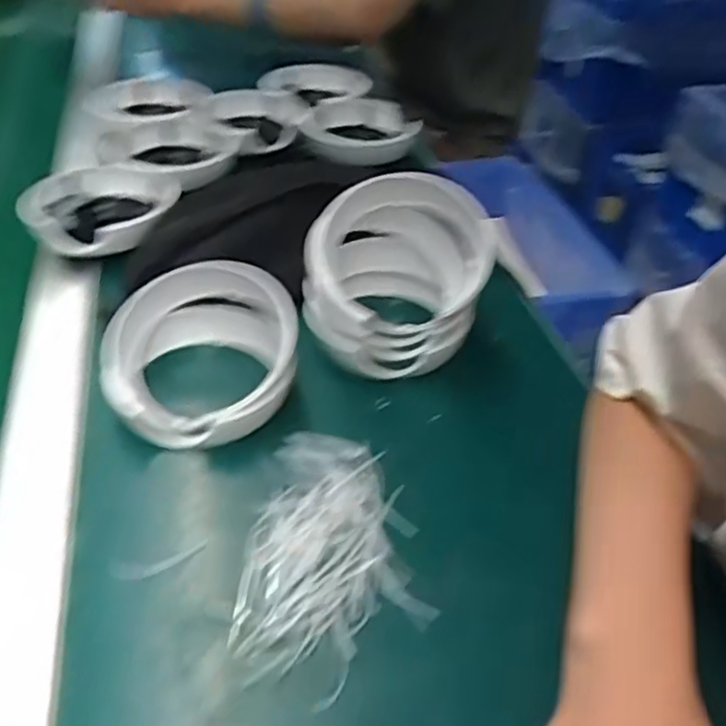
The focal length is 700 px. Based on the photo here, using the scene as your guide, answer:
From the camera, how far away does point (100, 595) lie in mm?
356

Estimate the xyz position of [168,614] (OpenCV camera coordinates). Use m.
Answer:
(-0.096, 0.125, 0.347)

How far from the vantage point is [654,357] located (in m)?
0.340

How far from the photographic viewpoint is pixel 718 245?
139.2cm

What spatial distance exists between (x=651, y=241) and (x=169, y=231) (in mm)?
1144

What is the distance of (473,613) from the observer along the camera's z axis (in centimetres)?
35.3

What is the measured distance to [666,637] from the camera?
0.281 metres

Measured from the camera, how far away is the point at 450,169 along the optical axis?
3.365 ft

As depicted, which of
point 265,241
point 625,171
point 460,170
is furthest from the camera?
point 625,171

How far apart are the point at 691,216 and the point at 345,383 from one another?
1.159 metres

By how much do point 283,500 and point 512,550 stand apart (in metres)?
0.132

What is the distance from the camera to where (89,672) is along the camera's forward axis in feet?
1.059

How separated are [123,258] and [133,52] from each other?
2.358 feet

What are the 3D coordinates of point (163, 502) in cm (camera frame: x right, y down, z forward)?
(-11.7, 8.2, 41.0)

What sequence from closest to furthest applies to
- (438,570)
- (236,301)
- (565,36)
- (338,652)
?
(338,652) < (438,570) < (236,301) < (565,36)

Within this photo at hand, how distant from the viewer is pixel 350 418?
462 mm

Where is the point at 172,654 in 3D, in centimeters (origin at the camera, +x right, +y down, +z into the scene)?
(-9.0, 13.8, 33.2)

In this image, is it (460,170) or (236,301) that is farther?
(460,170)

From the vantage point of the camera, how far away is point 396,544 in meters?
0.387

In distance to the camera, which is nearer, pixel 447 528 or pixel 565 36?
pixel 447 528

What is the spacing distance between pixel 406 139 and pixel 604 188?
4.098ft

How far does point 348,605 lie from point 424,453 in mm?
120

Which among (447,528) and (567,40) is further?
(567,40)
